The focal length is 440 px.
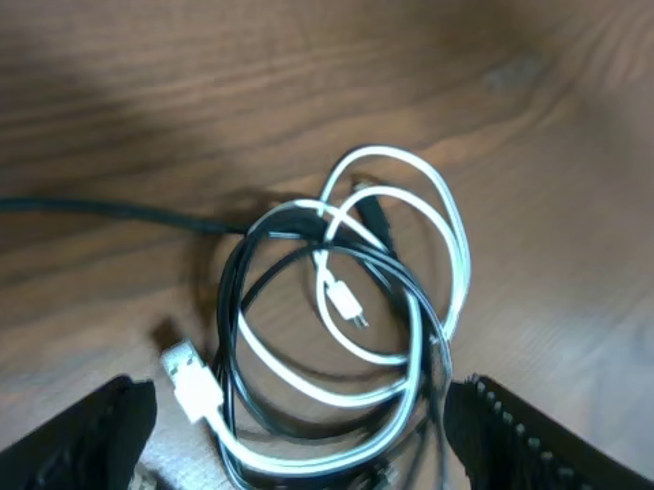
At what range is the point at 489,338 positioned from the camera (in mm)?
271

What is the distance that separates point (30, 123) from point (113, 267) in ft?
0.194

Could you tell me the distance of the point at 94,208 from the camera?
160mm

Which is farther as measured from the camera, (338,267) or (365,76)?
(365,76)

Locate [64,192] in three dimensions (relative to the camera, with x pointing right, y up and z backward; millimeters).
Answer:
(-95, 19, -155)

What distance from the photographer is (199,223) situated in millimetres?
180

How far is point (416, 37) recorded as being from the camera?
0.267 meters

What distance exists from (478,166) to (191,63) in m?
0.184

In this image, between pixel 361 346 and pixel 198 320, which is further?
pixel 361 346

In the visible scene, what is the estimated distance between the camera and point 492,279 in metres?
0.279

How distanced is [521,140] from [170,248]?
0.251 metres

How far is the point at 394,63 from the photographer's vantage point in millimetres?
255

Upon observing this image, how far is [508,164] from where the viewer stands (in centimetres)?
30.2

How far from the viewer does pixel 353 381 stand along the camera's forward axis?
21.4cm

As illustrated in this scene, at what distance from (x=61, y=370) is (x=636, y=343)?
407 mm

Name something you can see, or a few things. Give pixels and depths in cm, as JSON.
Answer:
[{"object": "white USB plug", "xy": [188, 370], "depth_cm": 15.5}, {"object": "coils", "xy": [329, 327], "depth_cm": 20.6}]

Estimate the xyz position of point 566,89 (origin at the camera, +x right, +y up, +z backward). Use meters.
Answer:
(0.187, 0.122, -0.354)

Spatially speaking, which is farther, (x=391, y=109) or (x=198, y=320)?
(x=391, y=109)
